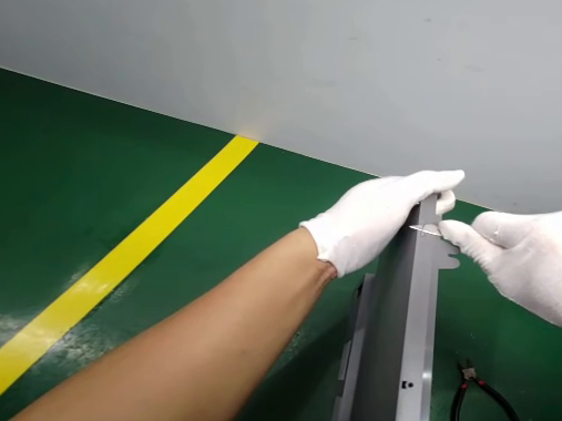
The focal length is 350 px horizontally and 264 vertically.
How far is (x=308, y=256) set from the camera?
0.804 feet

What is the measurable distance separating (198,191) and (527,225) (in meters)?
0.648

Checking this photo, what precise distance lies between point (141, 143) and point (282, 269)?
634 mm

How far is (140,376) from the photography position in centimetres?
21.1

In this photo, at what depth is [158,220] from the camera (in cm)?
71.7

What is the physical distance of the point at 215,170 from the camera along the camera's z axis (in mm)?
779

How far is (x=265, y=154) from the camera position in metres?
0.806

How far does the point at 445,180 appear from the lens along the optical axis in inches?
9.85

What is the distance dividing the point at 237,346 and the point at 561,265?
19.4 centimetres

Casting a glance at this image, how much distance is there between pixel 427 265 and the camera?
21.5 centimetres

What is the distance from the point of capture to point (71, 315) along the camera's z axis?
0.623 m

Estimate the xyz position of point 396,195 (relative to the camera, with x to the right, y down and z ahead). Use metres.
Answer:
(0.079, -0.015, 0.241)

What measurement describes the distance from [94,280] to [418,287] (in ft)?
1.886

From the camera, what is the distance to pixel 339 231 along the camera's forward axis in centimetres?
24.2

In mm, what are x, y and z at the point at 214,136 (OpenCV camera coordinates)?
(-116, -195, 833)

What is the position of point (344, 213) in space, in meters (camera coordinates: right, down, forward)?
(0.043, 0.002, 0.250)

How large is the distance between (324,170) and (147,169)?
309 mm
